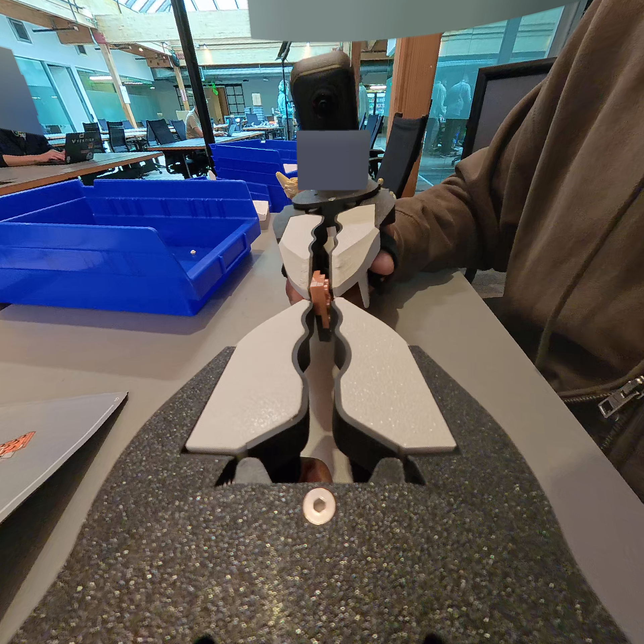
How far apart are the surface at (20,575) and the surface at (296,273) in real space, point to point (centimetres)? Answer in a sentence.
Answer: The real-world distance between the surface at (20,575) and the surface at (296,273) is approximately 20.3 centimeters.
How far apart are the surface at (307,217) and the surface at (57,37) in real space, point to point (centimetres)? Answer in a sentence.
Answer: The real-world distance between the surface at (307,217) and the surface at (57,37) is approximately 833.6 centimeters.
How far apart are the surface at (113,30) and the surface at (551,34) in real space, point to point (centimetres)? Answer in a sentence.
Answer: The real-world distance between the surface at (113,30) and the surface at (551,34) is approximately 695.1 centimeters.
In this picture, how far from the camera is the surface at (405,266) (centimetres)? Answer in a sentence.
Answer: The distance between the lens and the surface at (405,266) is 32.1 centimeters.
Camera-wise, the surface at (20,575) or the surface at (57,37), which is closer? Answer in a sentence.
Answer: From the camera's viewpoint, the closer of the surface at (20,575) and the surface at (57,37) is the surface at (20,575).
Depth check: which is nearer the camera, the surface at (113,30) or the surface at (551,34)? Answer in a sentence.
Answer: Looking at the surface at (113,30) and the surface at (551,34), what sits nearer the lens is the surface at (551,34).
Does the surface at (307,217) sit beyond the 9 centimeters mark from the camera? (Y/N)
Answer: Y
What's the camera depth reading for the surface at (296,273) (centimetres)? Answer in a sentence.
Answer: The range from the camera to the surface at (296,273) is 15.4 centimeters.
